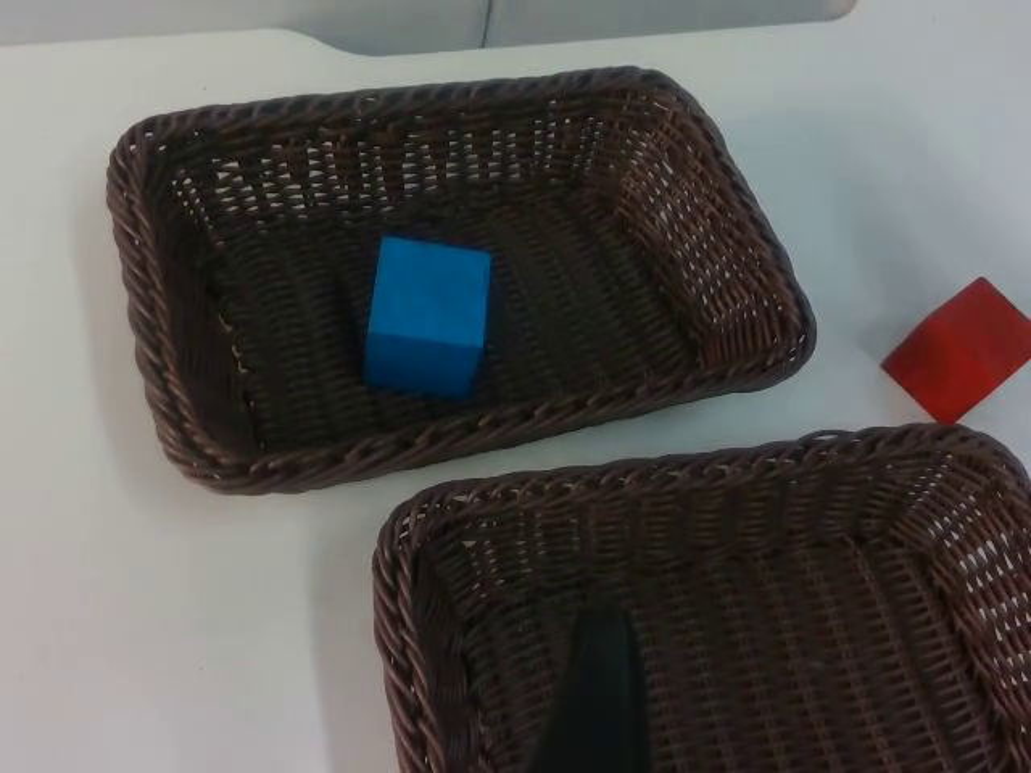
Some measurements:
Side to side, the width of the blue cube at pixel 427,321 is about 1.9 in.
